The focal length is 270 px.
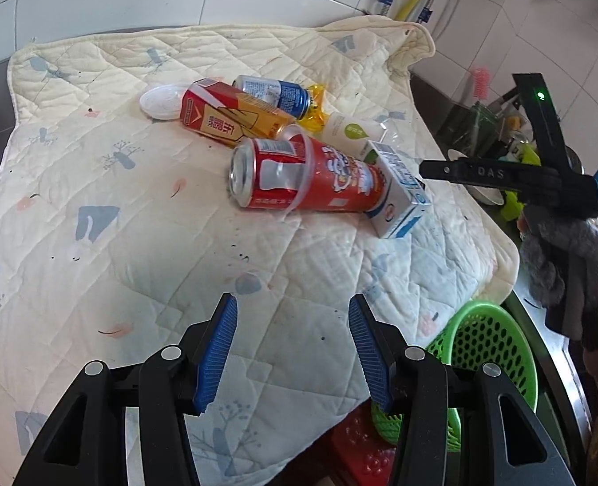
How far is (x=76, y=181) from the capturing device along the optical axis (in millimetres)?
214

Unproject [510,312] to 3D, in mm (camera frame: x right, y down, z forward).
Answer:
(393, 133, 384)

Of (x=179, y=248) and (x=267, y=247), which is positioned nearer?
(x=179, y=248)

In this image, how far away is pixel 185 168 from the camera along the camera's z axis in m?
0.278

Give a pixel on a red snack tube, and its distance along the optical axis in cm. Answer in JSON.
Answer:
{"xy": [335, 189], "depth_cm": 25.8}

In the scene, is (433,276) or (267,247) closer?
(267,247)

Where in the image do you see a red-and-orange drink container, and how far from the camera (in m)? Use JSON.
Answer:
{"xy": [229, 115], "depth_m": 0.284}

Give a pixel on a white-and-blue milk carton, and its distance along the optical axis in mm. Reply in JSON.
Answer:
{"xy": [398, 193], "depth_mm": 279}

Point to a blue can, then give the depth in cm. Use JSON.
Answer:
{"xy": [278, 93], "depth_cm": 35.0}

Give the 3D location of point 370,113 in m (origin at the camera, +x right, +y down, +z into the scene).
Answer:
(0.146, -0.263, 0.501)

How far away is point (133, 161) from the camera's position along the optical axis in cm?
25.9

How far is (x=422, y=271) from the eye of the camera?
305 mm

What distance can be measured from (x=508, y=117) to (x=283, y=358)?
0.954 meters

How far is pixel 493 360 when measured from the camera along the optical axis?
399 millimetres

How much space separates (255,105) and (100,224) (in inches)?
8.32

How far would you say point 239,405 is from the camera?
164mm

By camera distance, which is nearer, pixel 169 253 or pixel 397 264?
pixel 169 253

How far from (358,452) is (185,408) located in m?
0.504

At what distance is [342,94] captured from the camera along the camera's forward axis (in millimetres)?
453

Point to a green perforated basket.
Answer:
(491, 357)

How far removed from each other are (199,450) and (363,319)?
0.146 meters

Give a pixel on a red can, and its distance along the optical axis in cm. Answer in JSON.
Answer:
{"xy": [264, 171], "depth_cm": 22.4}

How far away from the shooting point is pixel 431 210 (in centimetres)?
39.5
